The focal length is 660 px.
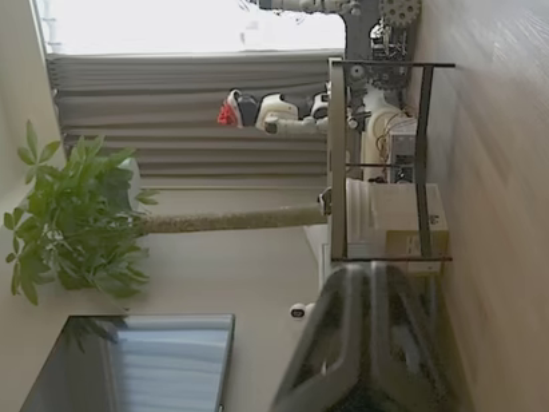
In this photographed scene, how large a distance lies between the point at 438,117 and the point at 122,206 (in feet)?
6.54

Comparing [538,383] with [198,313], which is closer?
[538,383]

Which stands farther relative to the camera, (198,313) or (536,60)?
(198,313)

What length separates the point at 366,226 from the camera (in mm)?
2730

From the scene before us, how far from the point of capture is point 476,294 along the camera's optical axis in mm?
2213

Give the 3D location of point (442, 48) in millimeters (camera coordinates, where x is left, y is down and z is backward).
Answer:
(-697, -650, -2668)

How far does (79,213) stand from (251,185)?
109.2cm

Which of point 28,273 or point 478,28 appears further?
point 28,273

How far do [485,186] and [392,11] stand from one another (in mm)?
1616

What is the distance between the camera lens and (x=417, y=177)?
264.5 centimetres

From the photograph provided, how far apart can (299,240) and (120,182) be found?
111.7 cm

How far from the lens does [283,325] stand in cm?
314.7

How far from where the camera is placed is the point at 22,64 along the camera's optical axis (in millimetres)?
4416

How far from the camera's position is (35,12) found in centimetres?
425.7

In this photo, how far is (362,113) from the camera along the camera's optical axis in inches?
147.57

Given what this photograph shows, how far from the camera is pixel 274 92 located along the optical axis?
4.08m

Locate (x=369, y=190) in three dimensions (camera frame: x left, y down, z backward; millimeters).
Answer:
(-403, -63, -2781)
